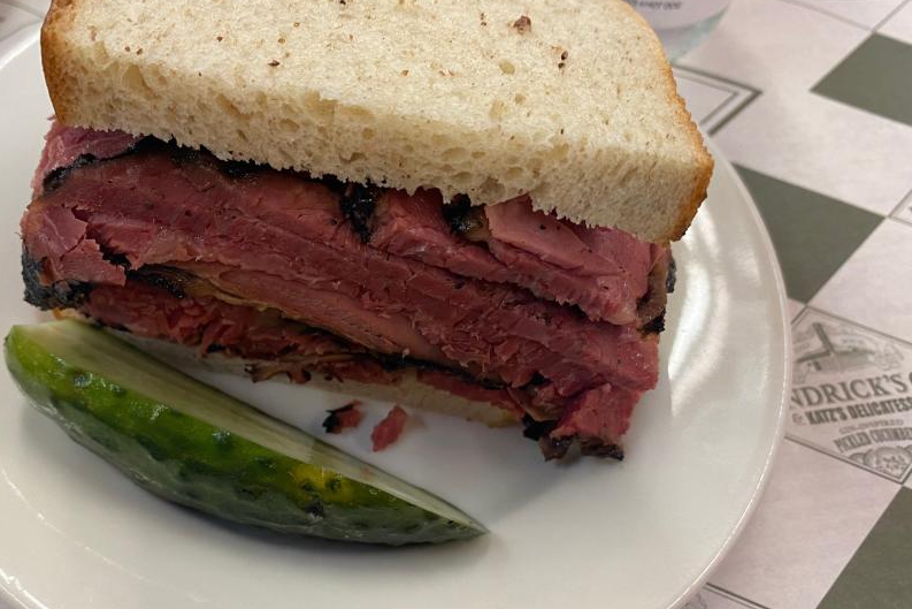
Query: What is the longest measurement of the stack of sliced meat?
Result: The longest side of the stack of sliced meat is approximately 12.6 cm.
Query: Tell me how far into the scene the slice of white bread at (382, 62) sits, measured from the camera.
Result: From the viewpoint of this photo, the slice of white bread at (382, 62) is 26.6 cm away.
Query: Find the depth of the sandwich at (367, 169).
Result: In this image, the depth of the sandwich at (367, 169) is roughly 26.4 cm.
